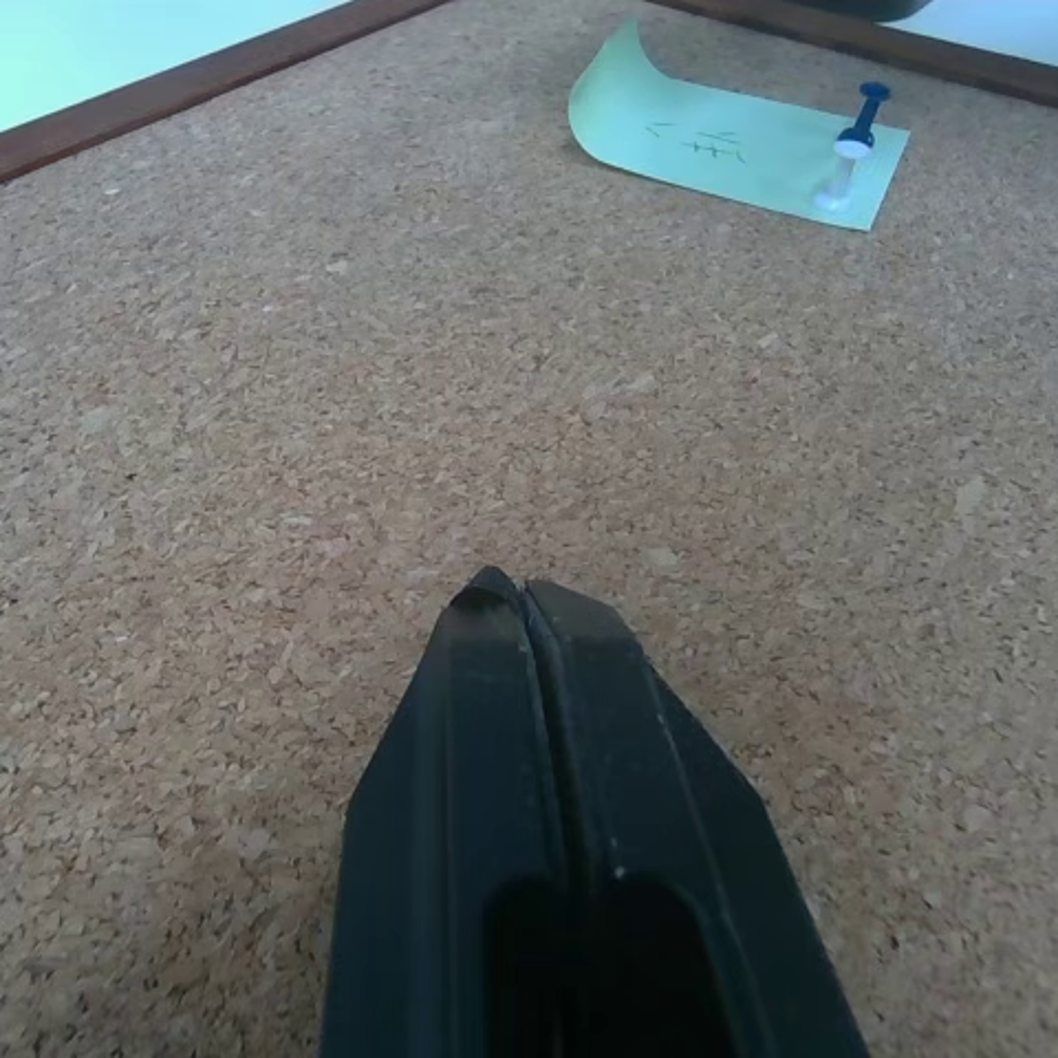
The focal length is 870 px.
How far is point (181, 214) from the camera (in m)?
0.172
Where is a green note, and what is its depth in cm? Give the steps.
Location: (759, 153)
Edges: (580, 77), (883, 198)
Size in pixels = sqrt((883 - 580)^2 + (198 - 77)^2) = 326 px
Actual size ≈ 7.2 cm
Depth = focal length * actual size / size in pixels = 870 * 7.2 / 326 = 19.2 cm
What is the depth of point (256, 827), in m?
0.091
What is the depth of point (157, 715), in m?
0.099
